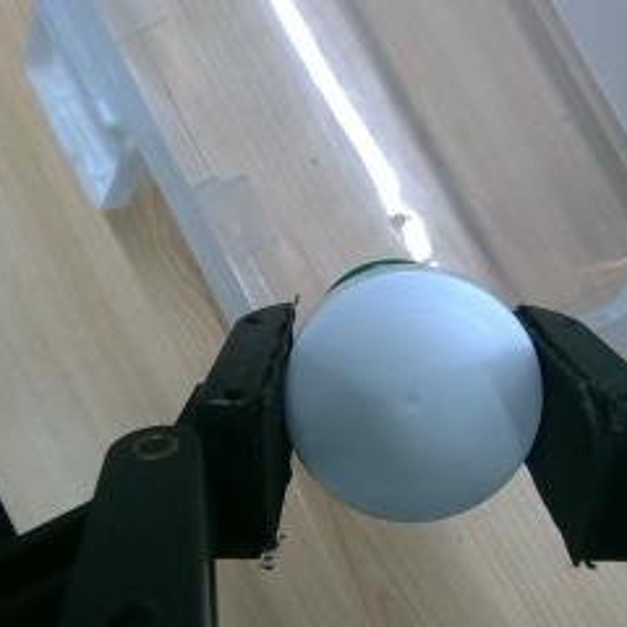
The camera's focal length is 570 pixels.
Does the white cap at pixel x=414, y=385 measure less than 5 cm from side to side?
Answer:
yes
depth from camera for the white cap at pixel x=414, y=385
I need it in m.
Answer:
approximately 0.085 m
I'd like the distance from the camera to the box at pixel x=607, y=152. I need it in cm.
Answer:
approximately 26.6 cm
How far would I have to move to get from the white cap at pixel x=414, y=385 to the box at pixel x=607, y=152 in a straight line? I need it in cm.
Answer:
approximately 23.0 cm
